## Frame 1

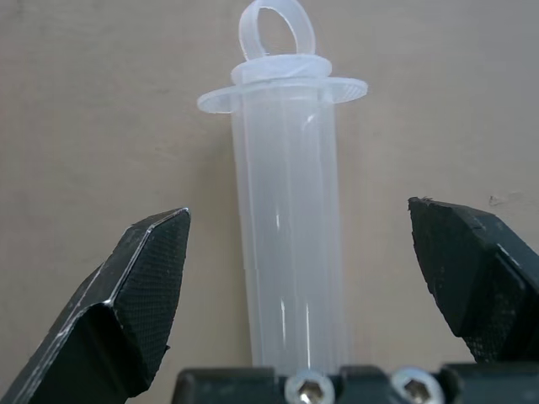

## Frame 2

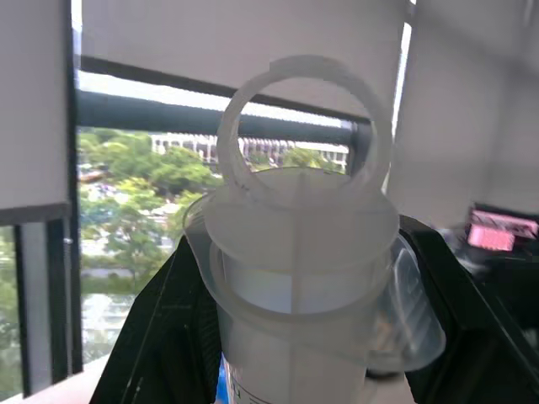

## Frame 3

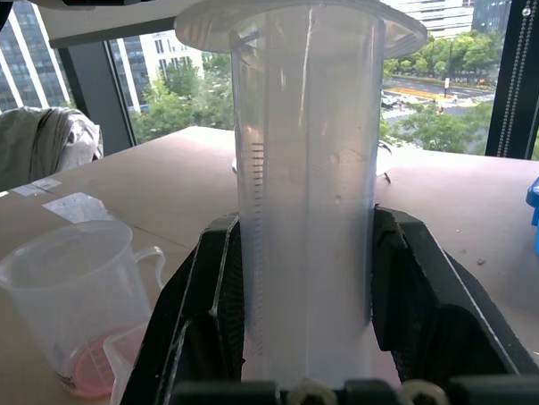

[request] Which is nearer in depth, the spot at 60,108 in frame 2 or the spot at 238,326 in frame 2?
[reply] spot at 238,326 in frame 2
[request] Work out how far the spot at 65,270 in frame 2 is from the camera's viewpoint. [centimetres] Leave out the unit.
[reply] 69.1
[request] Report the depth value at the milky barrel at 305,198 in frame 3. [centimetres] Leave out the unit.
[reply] 7.7
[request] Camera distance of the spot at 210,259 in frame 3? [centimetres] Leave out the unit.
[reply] 6.9
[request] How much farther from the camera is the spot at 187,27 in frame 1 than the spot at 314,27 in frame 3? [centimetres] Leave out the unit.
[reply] 6.5
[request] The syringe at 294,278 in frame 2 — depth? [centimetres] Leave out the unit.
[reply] 6.4
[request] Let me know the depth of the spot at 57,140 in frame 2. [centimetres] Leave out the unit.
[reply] 55.7
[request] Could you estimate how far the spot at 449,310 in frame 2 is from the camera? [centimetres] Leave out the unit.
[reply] 6.1
